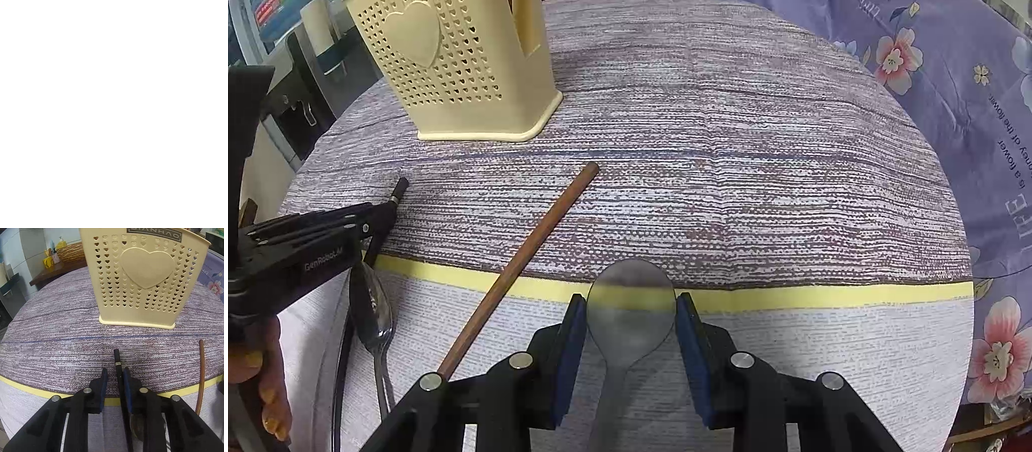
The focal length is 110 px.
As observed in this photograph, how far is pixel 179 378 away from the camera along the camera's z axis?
113 millimetres

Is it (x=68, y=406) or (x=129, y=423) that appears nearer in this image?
(x=68, y=406)

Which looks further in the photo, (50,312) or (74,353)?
(50,312)

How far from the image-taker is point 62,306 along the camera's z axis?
0.710 ft

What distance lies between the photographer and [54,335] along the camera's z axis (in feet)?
0.56

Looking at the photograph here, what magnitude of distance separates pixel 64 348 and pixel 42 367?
4.8 cm

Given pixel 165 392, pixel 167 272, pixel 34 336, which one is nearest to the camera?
pixel 167 272

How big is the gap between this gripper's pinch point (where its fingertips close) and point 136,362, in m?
0.03

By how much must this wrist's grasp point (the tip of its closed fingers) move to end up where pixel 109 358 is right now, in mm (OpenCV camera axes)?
(-8, -14, 10)

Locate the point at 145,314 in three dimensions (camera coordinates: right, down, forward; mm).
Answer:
(49, -38, 146)

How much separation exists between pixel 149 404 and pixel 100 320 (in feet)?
0.48

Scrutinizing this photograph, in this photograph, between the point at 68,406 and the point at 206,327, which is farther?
the point at 206,327

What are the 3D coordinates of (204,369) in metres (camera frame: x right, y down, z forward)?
(0.141, 0.044, 0.110)

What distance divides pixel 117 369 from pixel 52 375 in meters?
0.09

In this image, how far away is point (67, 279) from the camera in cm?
32.1

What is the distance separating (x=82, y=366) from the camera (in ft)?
0.44

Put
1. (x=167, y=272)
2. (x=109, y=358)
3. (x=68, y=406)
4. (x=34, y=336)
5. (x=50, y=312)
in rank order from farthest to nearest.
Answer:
1. (x=50, y=312)
2. (x=34, y=336)
3. (x=109, y=358)
4. (x=167, y=272)
5. (x=68, y=406)

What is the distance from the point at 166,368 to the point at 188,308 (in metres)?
0.17

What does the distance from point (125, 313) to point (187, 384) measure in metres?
0.14

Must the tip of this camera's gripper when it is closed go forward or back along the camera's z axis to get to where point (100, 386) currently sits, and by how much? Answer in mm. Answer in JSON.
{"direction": "back", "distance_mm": 45}

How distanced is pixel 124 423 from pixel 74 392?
0.235ft

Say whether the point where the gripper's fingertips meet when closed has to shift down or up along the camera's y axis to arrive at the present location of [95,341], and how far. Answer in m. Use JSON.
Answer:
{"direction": "up", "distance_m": 0.037}

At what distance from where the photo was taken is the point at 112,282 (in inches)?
4.32

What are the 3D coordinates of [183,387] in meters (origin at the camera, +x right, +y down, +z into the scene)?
(0.094, 0.062, 0.106)

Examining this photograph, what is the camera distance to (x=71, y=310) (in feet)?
0.67

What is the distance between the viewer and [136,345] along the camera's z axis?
14.7 cm

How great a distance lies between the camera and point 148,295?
11.9 cm
